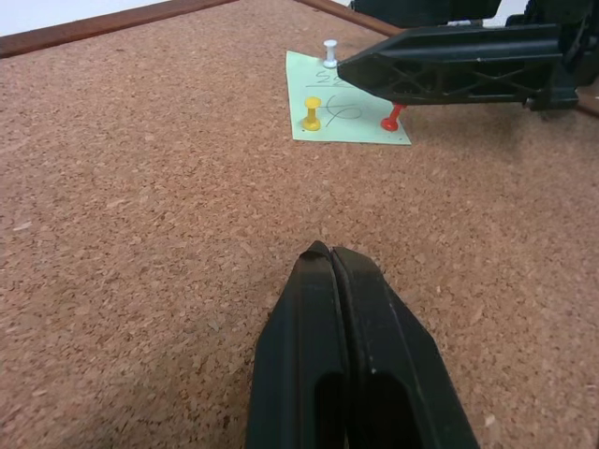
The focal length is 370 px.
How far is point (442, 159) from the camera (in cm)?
15.4
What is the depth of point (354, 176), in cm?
14.0
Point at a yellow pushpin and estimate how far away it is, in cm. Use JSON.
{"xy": [311, 123], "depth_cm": 15.9}
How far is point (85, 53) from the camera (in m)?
0.181
